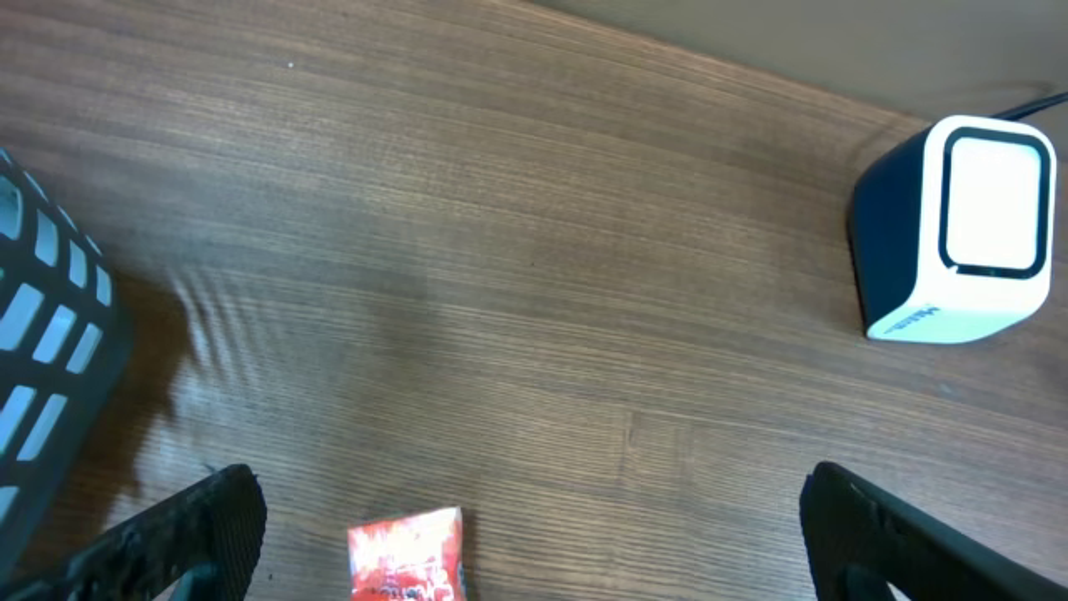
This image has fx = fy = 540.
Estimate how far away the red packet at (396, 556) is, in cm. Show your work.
Real size ≈ 4.8 cm
Edges: (351, 558), (459, 554)
Apparent size = √((459 − 351)² + (558 − 554)²) = 108 px
Distance = focal length × real size / apparent size = 540 × 4.8 / 108 = 24.0 cm
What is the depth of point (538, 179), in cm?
35.4
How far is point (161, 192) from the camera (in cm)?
31.0
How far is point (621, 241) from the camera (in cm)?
34.9
